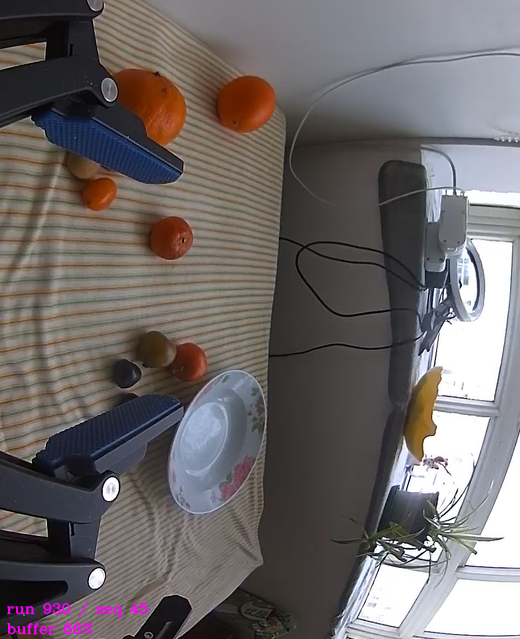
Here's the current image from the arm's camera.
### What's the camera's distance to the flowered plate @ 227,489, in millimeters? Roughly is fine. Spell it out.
Three hundred ninety-four millimetres

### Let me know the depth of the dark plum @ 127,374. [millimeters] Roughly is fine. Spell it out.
Two hundred sixty-three millimetres

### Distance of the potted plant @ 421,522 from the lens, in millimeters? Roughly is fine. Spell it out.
Five hundred twenty-five millimetres

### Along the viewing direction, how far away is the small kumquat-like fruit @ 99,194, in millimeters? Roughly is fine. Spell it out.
Two hundred seventeen millimetres

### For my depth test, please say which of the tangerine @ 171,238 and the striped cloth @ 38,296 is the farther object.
The tangerine

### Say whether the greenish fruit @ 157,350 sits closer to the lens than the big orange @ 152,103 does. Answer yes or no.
No

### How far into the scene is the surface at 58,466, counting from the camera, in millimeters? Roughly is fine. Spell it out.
Sixty-three millimetres

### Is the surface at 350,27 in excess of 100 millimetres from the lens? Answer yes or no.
Yes

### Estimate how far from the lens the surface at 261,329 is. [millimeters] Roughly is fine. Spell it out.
Four hundred seventy millimetres

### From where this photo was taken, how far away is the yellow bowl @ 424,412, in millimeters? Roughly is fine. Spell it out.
Five hundred thirty millimetres

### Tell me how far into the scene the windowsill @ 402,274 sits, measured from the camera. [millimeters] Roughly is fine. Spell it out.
Five hundred twenty-two millimetres

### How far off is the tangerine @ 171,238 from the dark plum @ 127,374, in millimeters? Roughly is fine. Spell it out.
One hundred twenty-one millimetres

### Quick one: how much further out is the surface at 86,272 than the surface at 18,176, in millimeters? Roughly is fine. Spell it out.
Sixty-six millimetres

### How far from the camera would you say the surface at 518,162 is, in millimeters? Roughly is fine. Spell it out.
Four hundred forty-nine millimetres

